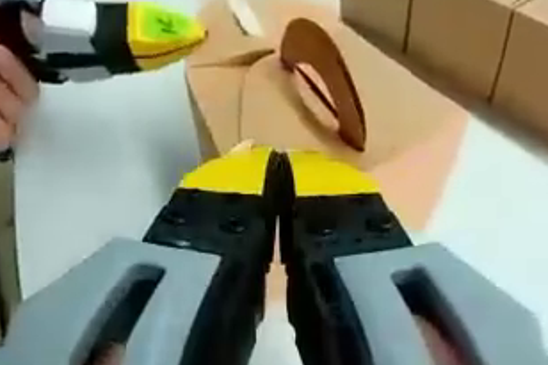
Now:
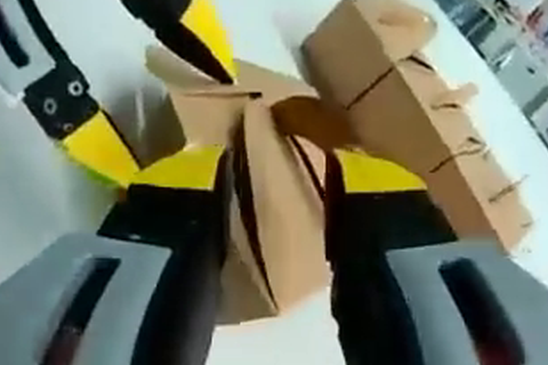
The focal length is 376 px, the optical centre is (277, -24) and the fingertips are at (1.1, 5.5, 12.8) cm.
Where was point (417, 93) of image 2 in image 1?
out of view
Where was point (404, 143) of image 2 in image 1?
[468, 29]
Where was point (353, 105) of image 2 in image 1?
[407, 33]
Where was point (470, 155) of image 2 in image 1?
out of view
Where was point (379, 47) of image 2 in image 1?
out of view
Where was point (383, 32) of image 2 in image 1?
out of view
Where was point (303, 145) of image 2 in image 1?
[305, 70]
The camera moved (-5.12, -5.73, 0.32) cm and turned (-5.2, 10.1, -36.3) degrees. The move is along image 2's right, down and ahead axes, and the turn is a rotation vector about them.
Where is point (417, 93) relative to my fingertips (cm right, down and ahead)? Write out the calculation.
In image 1: out of view, so can't triangulate
Depth by eye ≈ 29.3 cm
Right of the camera ≈ 11.9 cm
Down from the camera ≈ 10.0 cm
From the fingertips = (right, down, depth) - fingertips = (11.9, 10.0, 29.3) - (1.1, 5.5, 12.8) = (10.8, 4.5, 16.5) cm
Between the fingers? no
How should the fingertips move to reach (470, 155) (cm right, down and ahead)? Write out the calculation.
In image 1: out of view, so can't triangulate
Depth by eye ≈ 25.4 cm
Right of the camera ≈ 15.9 cm
Down from the camera ≈ 14.8 cm
From the fingertips = (right, down, depth) - fingertips = (15.9, 14.8, 25.4) - (1.1, 5.5, 12.8) = (14.8, 9.3, 12.6) cm
Between the fingers? no
